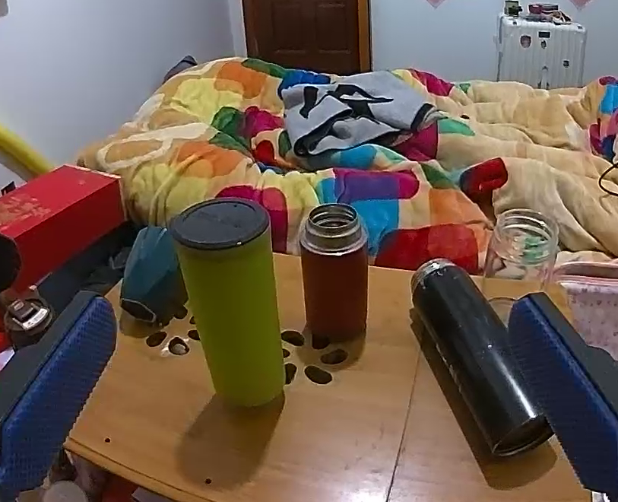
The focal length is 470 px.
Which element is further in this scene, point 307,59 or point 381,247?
point 307,59

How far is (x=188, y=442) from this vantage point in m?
0.361

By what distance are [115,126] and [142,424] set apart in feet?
6.077

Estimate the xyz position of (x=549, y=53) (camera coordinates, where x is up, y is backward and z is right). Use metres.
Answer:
(0.737, -1.554, 0.956)

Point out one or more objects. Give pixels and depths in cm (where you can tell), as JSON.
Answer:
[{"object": "brown flask", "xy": [334, 271], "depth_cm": 40.4}, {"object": "clear glass jar", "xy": [524, 245]}, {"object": "pink pouch", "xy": [616, 309], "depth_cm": 54.3}]

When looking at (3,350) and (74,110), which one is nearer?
(3,350)

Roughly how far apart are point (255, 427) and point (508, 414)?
201mm

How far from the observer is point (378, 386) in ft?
1.334

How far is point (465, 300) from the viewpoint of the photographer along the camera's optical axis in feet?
1.321

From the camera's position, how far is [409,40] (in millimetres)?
2125

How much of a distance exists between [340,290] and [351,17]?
2.705 m

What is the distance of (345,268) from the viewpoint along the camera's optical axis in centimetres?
40.3

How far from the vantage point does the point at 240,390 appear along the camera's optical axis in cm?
36.1

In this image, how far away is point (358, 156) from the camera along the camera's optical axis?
2.905ft

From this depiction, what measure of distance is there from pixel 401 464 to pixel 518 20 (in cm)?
176.7

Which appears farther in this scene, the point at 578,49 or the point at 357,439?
the point at 578,49

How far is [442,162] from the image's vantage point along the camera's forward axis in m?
0.913

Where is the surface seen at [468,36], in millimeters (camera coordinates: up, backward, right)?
(1015, -2020, 788)
